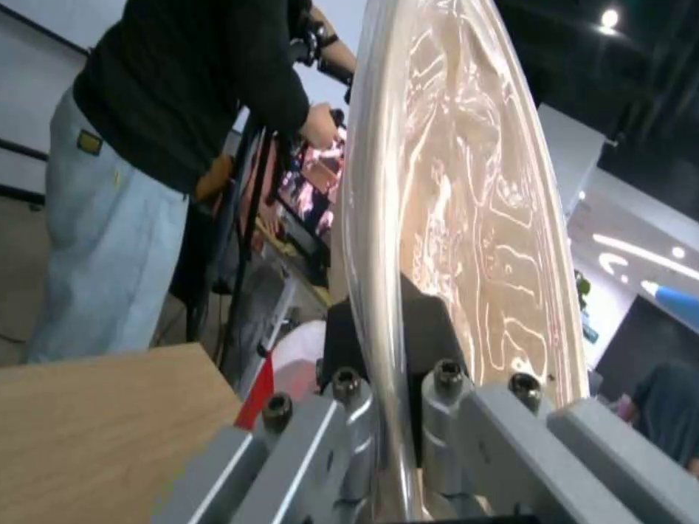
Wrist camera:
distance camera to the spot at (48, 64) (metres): 1.839
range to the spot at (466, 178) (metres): 0.186
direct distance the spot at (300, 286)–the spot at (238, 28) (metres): 0.854
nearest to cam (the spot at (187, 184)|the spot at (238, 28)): spot at (238, 28)
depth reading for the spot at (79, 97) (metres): 0.703
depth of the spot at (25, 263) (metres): 1.571
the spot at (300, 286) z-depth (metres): 1.432
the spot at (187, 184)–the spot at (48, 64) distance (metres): 1.689
